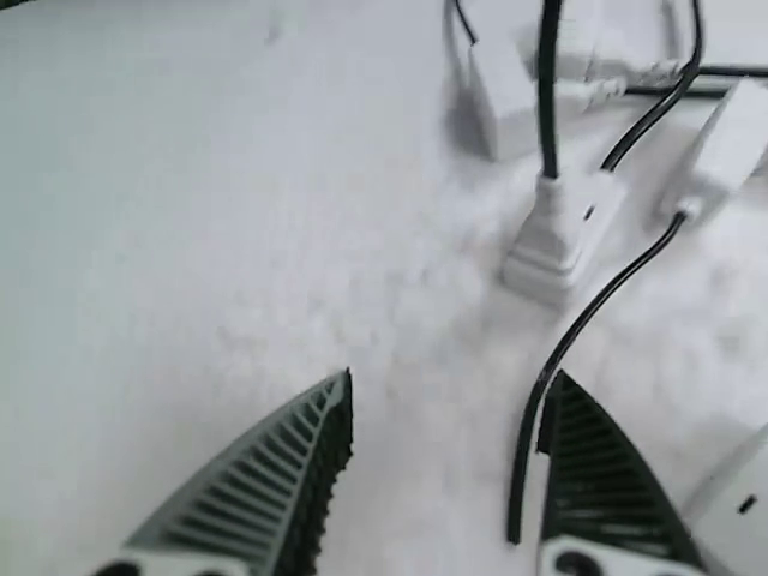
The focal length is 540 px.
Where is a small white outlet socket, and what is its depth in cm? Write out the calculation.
Location: (550, 257)
Endpoints: (534, 298), (587, 174)
Apparent size = sqrt((587 - 534)^2 + (298 - 174)^2) = 135 px
Actual size: about 5.3 cm
Depth = focal length * actual size / apparent size = 540 * 5.3 / 135 = 21.2 cm
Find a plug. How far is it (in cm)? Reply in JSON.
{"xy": [726, 150], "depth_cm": 19.2}
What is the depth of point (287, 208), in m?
0.274
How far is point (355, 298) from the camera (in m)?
0.240
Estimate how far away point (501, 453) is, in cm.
19.5
